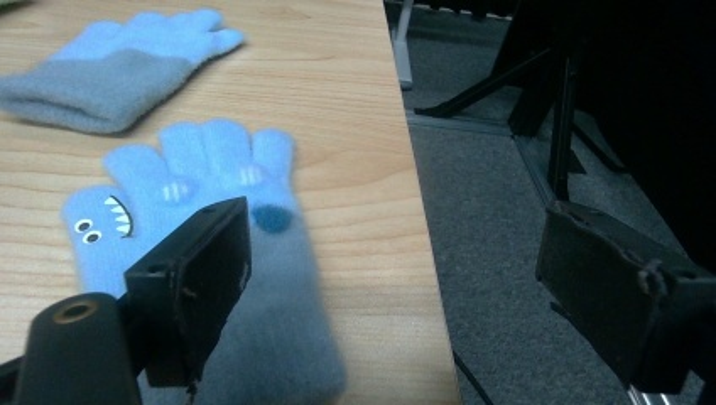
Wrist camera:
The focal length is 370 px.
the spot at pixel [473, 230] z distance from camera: 0.96 m
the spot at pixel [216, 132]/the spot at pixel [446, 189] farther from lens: the spot at pixel [446, 189]
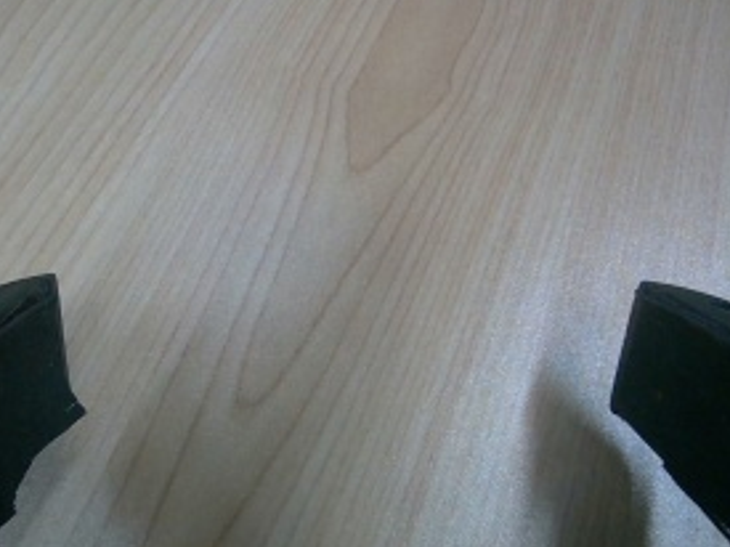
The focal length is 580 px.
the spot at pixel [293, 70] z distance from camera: 0.15 m
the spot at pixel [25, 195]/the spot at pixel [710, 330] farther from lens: the spot at pixel [25, 195]
